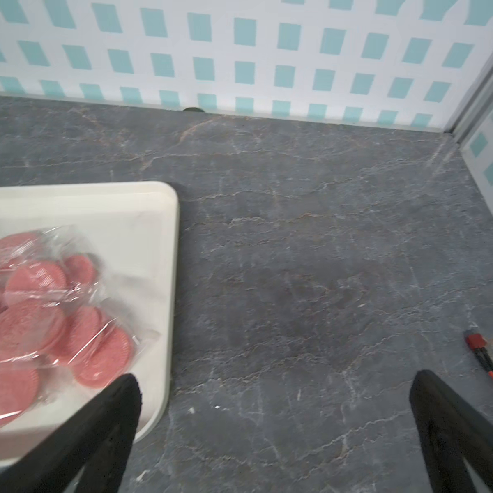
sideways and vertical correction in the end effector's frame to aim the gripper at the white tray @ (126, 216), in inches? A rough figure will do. Left: 6 inches / down: 1 inch.
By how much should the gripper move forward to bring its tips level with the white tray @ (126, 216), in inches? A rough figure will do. 8 inches.
